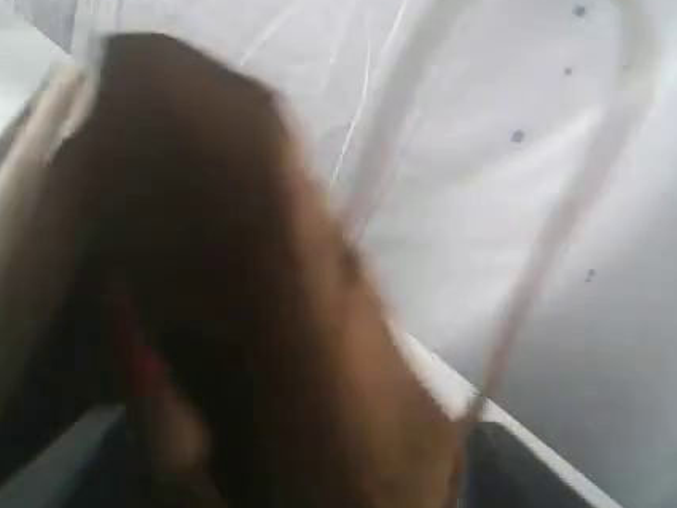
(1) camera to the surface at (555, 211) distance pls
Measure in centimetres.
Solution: 63.1
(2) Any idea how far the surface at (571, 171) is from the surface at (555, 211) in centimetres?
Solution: 3.6
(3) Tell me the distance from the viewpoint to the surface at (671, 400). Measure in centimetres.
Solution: 63.2
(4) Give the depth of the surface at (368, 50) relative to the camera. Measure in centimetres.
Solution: 67.3
